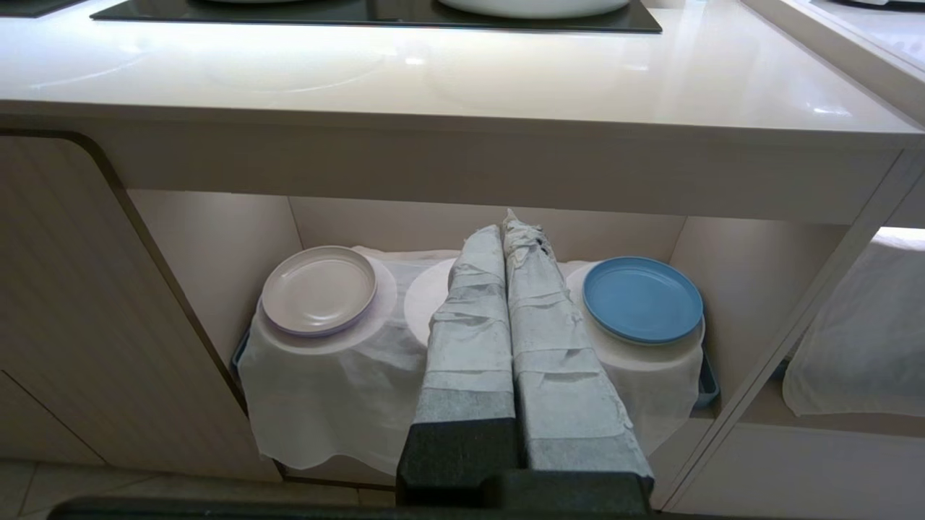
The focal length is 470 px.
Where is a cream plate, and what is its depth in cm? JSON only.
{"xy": [318, 289], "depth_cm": 81.4}
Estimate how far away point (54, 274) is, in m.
0.603
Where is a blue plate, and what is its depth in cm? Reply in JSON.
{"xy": [640, 297], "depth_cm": 80.1}
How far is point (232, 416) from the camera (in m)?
0.828
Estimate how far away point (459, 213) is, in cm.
91.1
